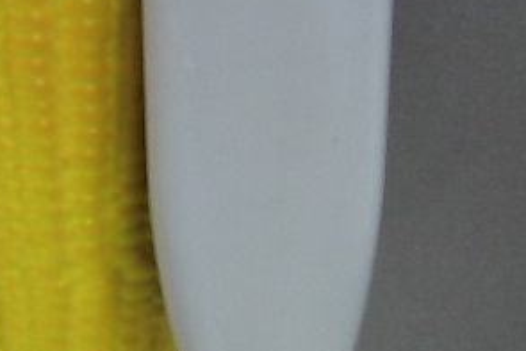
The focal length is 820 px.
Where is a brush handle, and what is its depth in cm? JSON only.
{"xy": [268, 136], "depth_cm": 11.1}
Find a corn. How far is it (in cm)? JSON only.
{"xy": [47, 136], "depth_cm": 13.6}
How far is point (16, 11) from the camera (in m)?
0.130
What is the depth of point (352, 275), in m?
0.117
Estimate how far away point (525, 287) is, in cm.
19.6
